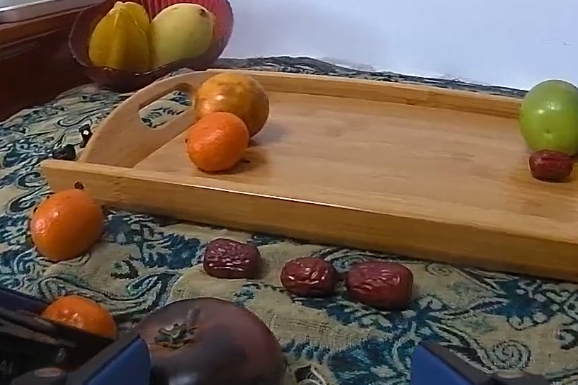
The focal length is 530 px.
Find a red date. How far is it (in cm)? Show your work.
Position in the image: (384, 284)
Edges: (346, 281), (412, 288)
Span in the image = √((412 - 346)² + (288 - 281)²) = 66 px
True span ≈ 2.9 cm
Depth = focal length · true span / span in the image = 530 · 2.9 / 66 = 23.3 cm
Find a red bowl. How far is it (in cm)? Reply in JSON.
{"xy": [222, 16], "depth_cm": 65.6}
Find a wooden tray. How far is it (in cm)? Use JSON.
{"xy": [360, 163], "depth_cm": 35.1}
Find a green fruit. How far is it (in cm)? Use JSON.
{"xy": [557, 118], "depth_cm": 33.0}
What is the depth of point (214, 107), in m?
0.356
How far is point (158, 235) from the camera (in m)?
0.294
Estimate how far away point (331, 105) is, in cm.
46.3
